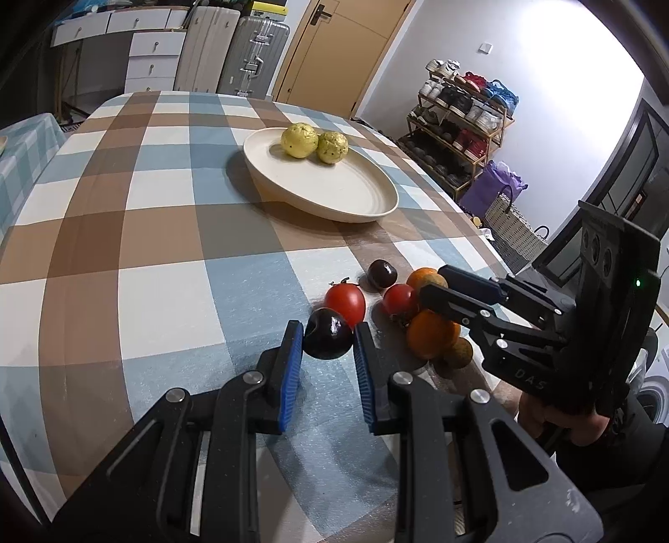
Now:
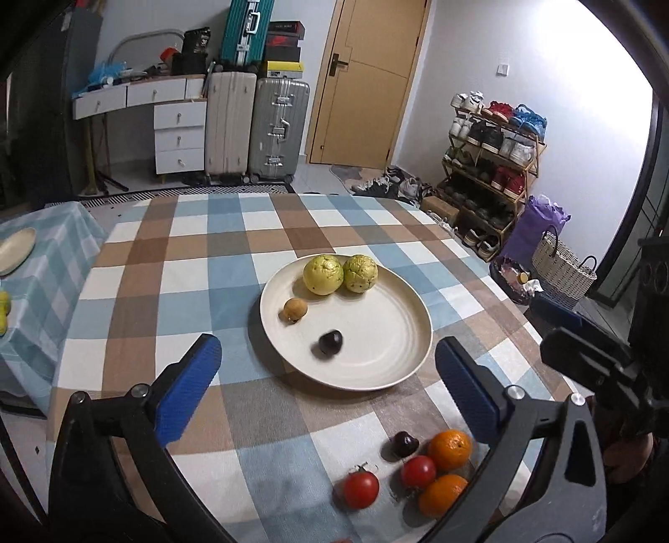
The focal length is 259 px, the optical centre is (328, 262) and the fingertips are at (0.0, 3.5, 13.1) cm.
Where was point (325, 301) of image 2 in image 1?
[299, 162]
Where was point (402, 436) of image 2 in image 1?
[379, 263]
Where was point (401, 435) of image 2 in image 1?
[377, 262]
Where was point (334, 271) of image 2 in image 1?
[311, 133]
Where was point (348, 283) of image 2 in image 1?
[320, 151]
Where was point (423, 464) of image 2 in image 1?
[406, 291]
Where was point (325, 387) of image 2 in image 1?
[300, 212]
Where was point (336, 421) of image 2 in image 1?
[310, 245]
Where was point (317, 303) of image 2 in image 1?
[292, 162]
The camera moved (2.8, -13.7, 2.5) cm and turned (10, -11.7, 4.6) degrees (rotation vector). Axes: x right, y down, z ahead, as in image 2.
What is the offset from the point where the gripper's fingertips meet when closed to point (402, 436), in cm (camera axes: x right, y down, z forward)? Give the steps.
Same point in image 1: (379, 263)
Lens distortion: too large to triangulate
Estimated depth ≈ 20.4 cm
Right of the camera ≈ 7.3 cm
Down from the camera ≈ 17.1 cm
From the fingertips = (right, down, depth) − fingertips = (7.3, 17.1, 20.4) − (0.0, 3.5, 13.1) = (7.3, 13.6, 7.3) cm
Between the fingers? no
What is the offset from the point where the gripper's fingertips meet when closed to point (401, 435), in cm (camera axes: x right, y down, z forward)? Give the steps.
Same point in image 1: (377, 262)
Lens distortion: too large to triangulate
Estimated depth ≈ 20.7 cm
Right of the camera ≈ 7.2 cm
Down from the camera ≈ 17.2 cm
From the fingertips = (right, down, depth) − fingertips = (7.2, 17.2, 20.7) − (0.0, 3.5, 13.1) = (7.2, 13.7, 7.6) cm
Between the fingers? no
